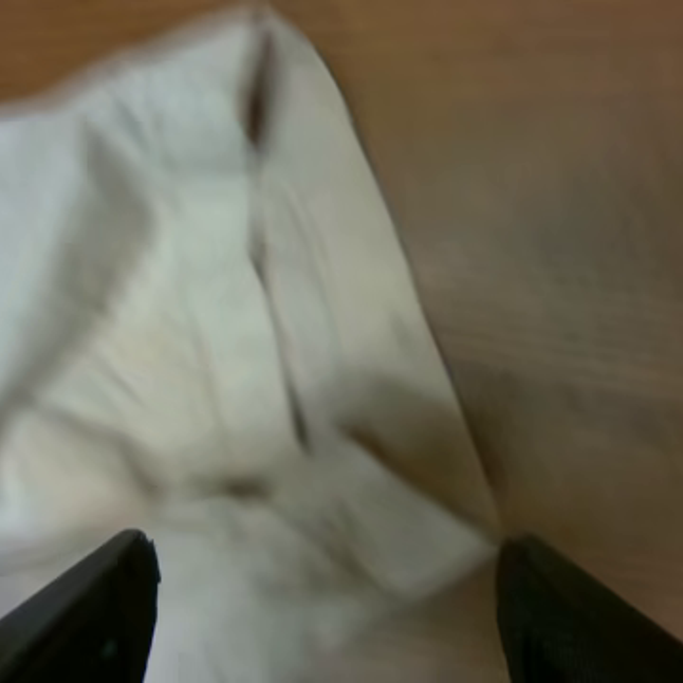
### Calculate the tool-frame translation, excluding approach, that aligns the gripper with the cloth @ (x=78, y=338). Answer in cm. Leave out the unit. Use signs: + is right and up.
[-9.0, -2.1]

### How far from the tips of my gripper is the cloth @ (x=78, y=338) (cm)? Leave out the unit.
16.0

